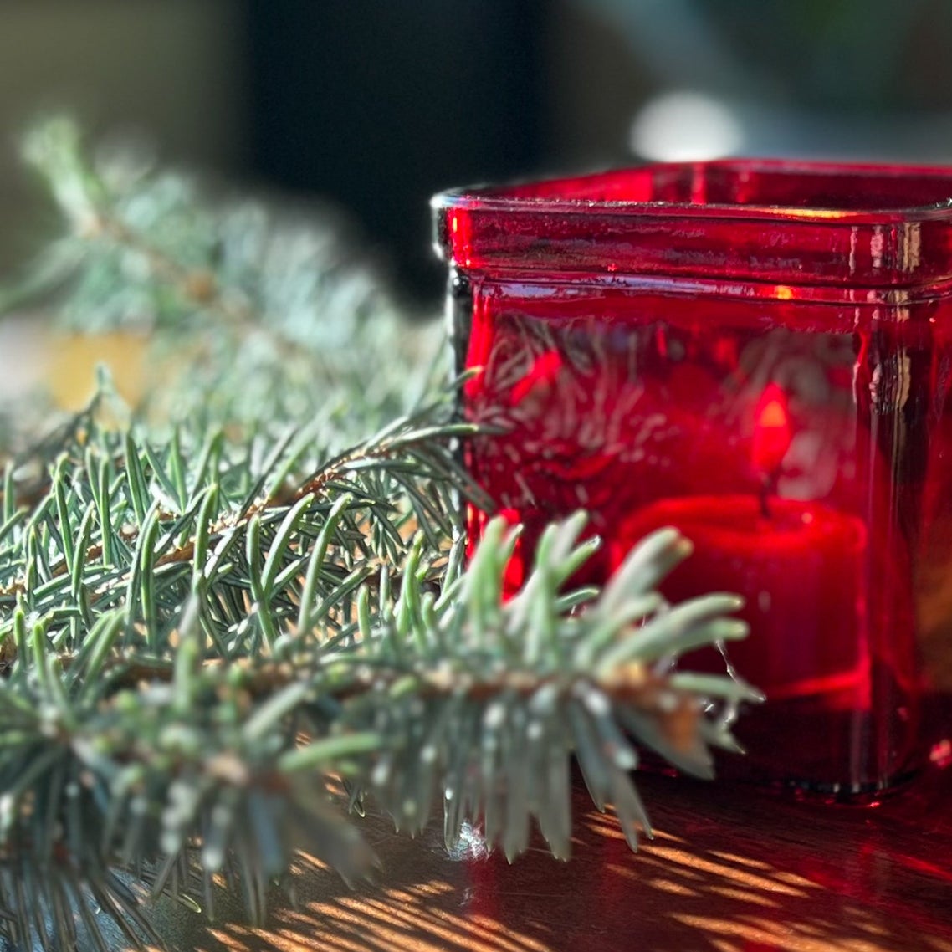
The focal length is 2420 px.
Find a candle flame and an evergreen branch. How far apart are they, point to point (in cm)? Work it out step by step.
Candle flame: pixel (771, 429), depth ≈ 32.1 cm
Evergreen branch: pixel (222, 296), depth ≈ 46.5 cm
Gap in the image plane ≈ 10.2 cm
Depth gap = 46.5 − 32.1 = 14.4 cm
Distance = √(gap in the image plane² + depth gap²) = √(10.2² + 14.4²) = 17.6 cm
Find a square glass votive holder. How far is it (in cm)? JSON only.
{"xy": [796, 422], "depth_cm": 31.9}
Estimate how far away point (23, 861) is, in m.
0.271
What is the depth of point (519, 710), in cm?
26.5
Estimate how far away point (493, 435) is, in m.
0.333
